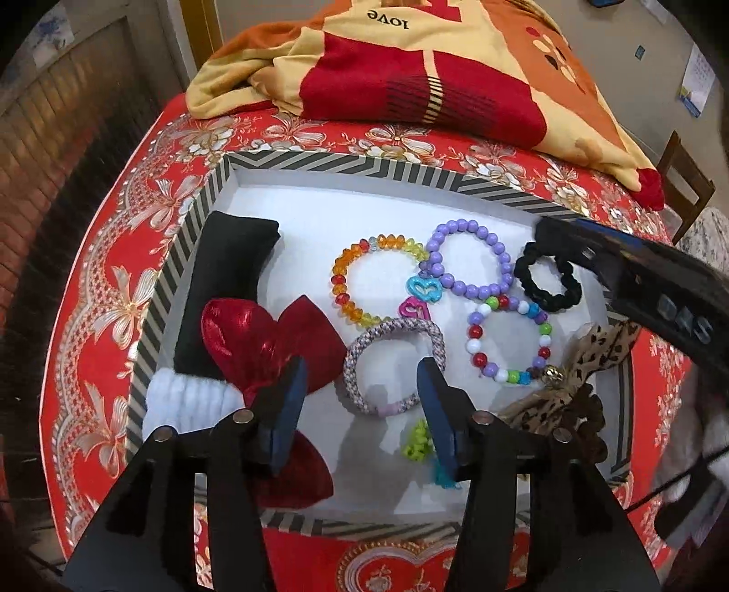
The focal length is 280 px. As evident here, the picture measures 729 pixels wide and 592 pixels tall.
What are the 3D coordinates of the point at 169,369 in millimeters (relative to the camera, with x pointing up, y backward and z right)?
(-37, -117, -99)

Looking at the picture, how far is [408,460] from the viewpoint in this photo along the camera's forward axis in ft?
0.460

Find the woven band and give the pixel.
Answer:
(395, 364)

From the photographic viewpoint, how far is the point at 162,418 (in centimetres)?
10.1

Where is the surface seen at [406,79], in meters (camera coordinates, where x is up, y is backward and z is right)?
(0.221, -0.218, 0.046)

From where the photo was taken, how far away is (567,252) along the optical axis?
105 millimetres

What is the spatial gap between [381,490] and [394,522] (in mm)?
22

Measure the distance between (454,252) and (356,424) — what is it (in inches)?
5.26

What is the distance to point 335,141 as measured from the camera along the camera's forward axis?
0.238 m

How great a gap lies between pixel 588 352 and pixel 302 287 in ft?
0.671

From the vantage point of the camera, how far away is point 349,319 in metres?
0.170

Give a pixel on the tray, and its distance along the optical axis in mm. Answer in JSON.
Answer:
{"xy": [346, 166], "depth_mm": 189}

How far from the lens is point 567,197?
0.242 m

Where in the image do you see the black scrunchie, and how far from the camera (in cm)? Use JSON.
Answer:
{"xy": [546, 282], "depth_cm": 19.2}

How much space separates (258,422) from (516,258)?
0.209 meters

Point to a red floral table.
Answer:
[114,295]

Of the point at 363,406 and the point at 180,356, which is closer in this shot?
the point at 180,356

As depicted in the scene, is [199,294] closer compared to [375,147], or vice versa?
[199,294]

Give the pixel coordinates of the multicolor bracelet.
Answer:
(510, 341)

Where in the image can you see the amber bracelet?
(378, 282)

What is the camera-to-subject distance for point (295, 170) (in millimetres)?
195

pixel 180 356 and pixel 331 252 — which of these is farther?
pixel 331 252

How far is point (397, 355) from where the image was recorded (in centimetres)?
16.4
